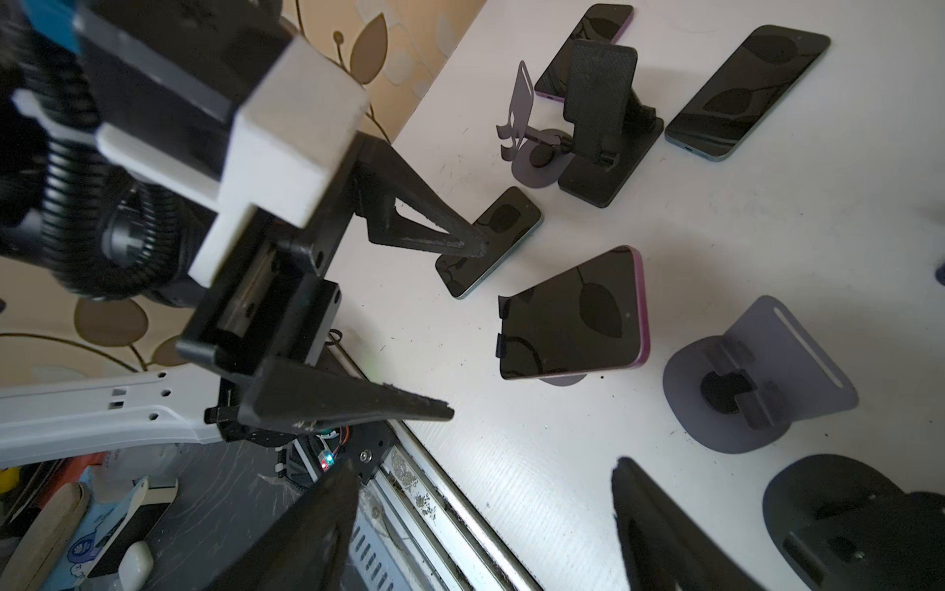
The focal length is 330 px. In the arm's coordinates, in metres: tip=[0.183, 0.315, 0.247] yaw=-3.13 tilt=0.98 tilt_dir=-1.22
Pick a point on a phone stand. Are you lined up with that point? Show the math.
Phone stand: pixel (749, 380)
Going straight down, the gripper lands at: (603, 463)
Gap right in the picture ~ 0.111 m
Gap up in the picture ~ 0.051 m
Picture right, in the arm's axes = (cos(yaw), sin(yaw)) = (cos(-3.13), sin(-3.13)) = (-1.000, -0.012)
Picture up, in the arm's axes = (-sin(yaw), cos(yaw)) = (0.012, -1.000)
Move = gap right * picture right + gap up * picture up = 0.111 * (-1.000, -0.012) + 0.051 * (0.012, -1.000) = (-0.110, -0.052) m
Goal = tip + move = (0.183, 0.315) + (-0.110, -0.052) = (0.073, 0.263) m
Length of the move = sqrt((-0.110)**2 + (-0.052)**2) = 0.122 m
Lined up (within 0.02 m)? 0.122 >= 0.02, so no
